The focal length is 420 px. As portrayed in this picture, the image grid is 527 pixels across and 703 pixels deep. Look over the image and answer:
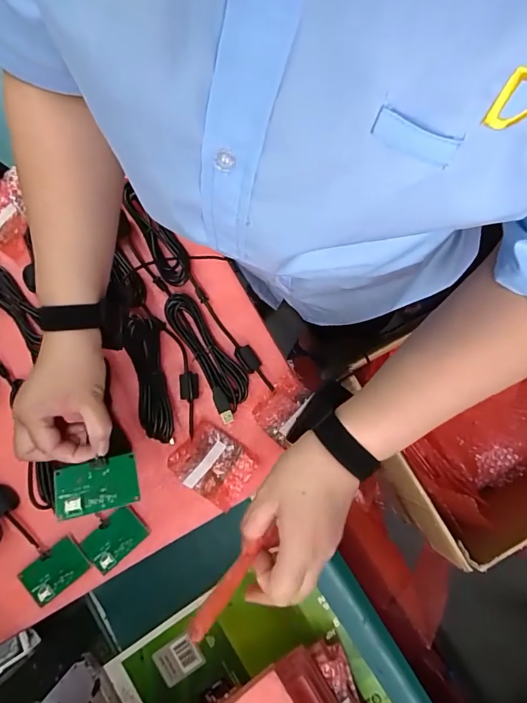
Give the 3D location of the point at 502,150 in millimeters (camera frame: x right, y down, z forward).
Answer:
(97, -82, 169)

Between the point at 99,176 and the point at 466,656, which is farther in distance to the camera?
the point at 466,656

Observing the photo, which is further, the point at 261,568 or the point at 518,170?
the point at 261,568

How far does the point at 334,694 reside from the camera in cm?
45.9

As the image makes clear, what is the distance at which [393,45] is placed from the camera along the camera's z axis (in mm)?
152

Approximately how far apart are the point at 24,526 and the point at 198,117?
18.36 inches

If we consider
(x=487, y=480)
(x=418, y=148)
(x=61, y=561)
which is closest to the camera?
(x=418, y=148)

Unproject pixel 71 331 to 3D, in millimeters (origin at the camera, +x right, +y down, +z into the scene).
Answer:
(-176, -18, 380)

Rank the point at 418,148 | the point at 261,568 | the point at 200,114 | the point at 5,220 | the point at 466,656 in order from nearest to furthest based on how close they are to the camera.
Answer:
the point at 418,148 → the point at 200,114 → the point at 261,568 → the point at 5,220 → the point at 466,656

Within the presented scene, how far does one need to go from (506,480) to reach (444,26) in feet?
2.387

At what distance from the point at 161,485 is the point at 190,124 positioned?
1.292ft

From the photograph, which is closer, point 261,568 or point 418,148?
point 418,148

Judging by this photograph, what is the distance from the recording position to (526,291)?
0.905 ft

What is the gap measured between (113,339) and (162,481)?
17.8 centimetres

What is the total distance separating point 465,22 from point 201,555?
57.1 centimetres

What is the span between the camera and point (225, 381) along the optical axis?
474 millimetres

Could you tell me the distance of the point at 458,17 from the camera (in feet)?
0.458

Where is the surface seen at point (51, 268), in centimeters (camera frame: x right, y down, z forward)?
(-18.7, -7.3, 36.8)

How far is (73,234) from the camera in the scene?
360 mm

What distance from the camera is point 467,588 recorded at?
1.429 metres

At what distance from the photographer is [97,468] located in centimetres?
37.5

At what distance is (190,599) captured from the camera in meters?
0.542

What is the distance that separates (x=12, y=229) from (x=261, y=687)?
575 mm
